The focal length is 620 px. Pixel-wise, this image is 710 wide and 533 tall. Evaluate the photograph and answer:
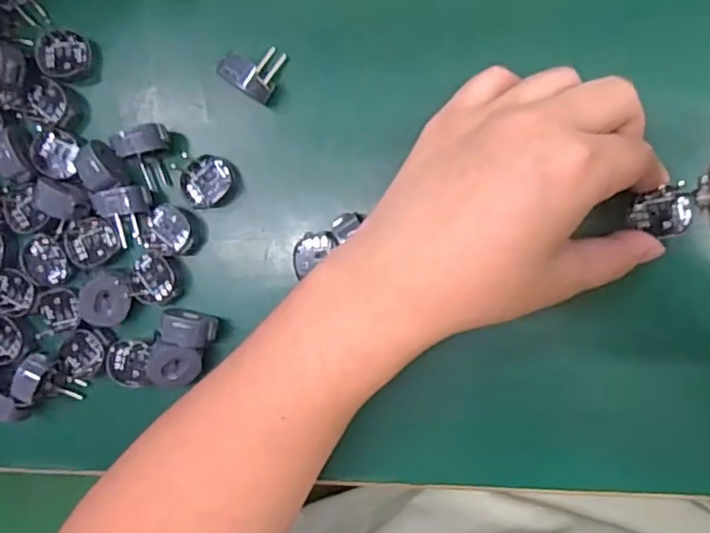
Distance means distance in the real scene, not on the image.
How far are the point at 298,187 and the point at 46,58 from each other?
0.499 ft

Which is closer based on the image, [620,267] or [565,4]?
[620,267]

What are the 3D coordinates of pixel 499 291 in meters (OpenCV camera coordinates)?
(0.056, 0.010, 0.244)

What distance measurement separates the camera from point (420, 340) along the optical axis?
247mm

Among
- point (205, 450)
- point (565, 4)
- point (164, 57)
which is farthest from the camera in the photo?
point (164, 57)

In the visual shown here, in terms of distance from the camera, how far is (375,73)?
1.043 ft

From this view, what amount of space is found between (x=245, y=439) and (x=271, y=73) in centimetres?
18.3

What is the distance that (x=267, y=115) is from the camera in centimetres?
32.5

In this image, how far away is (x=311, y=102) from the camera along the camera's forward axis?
0.325 m

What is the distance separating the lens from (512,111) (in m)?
0.249

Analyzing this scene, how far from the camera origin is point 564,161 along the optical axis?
0.229 m

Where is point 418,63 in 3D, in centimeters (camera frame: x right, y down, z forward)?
(3.2, -10.3, 31.3)

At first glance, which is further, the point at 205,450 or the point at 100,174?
the point at 100,174

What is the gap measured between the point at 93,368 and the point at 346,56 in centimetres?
21.5

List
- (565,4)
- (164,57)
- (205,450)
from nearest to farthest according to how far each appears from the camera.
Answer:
(205,450)
(565,4)
(164,57)

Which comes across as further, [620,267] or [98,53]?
[98,53]

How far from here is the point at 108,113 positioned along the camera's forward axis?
1.121 ft

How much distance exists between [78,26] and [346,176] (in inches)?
6.61

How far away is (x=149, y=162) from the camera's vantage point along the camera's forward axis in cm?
33.5

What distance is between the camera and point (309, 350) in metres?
0.252

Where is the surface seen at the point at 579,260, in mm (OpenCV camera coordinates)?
(95, -3, 263)

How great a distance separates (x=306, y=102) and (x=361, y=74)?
3.2 cm

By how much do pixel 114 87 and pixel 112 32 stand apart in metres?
0.029
